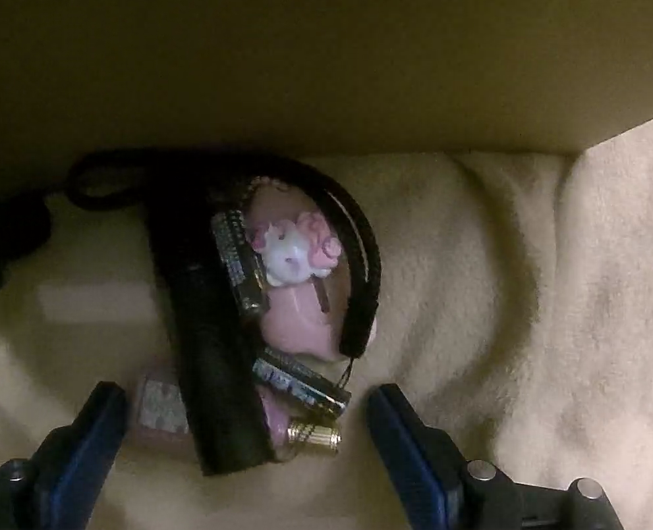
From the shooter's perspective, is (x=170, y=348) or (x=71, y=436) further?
(x=170, y=348)

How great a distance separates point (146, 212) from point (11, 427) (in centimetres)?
10.0

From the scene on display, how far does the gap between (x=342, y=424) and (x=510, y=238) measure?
0.07 metres

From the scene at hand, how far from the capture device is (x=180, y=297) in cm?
10.2

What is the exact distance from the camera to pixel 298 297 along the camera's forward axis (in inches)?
4.26

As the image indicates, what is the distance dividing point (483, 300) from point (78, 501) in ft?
0.37

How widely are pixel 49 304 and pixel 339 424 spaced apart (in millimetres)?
101

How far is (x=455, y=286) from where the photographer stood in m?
0.11

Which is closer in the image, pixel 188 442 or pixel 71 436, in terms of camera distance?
pixel 71 436

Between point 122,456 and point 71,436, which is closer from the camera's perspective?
point 71,436

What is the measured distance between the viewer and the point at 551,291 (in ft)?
0.35

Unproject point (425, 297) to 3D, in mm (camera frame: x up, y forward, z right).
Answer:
(-9, 110, 28)

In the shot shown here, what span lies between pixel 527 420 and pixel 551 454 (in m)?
0.02

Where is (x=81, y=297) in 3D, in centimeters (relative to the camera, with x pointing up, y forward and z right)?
(-1.0, 11.2, -7.7)

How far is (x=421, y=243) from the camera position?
0.366 feet

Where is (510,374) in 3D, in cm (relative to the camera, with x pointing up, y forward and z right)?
(-3.0, 10.6, 5.4)

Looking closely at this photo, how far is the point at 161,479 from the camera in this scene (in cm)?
10.7

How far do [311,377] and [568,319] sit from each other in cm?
7.9

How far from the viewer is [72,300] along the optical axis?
0.11 meters

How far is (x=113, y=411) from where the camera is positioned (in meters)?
0.09

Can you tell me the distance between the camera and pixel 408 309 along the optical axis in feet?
0.36
